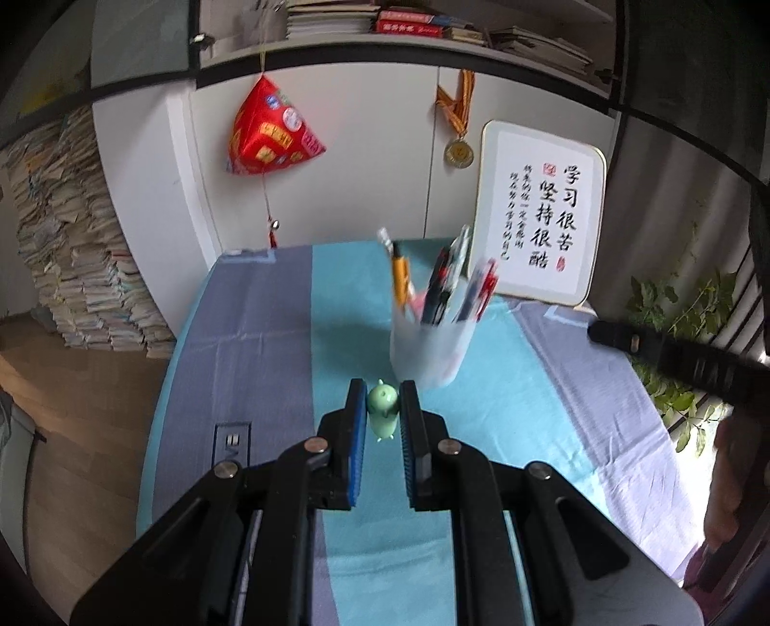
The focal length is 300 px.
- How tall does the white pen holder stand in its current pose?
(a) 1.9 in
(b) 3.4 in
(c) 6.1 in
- (b) 3.4 in
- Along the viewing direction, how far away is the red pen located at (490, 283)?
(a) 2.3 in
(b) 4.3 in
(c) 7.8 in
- (c) 7.8 in
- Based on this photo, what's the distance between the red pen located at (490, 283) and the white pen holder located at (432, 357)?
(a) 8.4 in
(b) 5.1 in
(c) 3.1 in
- (c) 3.1 in
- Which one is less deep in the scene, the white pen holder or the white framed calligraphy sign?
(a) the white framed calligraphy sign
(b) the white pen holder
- (b) the white pen holder
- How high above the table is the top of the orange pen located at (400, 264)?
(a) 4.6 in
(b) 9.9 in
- (a) 4.6 in
